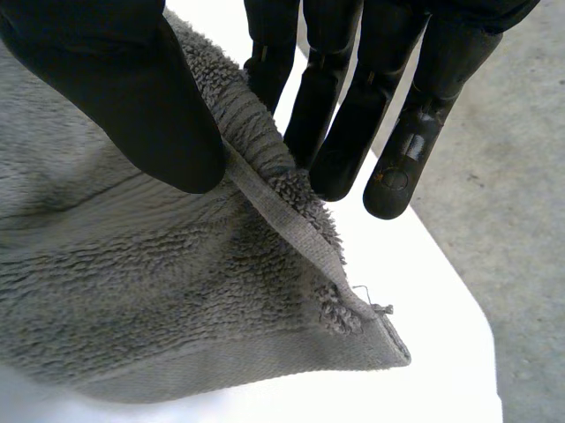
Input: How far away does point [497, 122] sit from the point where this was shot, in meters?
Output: Point [497, 122] sits about 0.511 meters away.
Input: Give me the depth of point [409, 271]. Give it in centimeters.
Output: I'd say 44.5 centimeters.
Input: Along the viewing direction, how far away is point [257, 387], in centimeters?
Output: 20.4 centimeters.
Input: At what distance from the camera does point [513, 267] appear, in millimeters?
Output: Around 556 millimeters.
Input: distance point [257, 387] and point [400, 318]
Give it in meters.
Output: roughly 0.209 meters
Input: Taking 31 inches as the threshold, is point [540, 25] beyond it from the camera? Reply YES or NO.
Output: NO
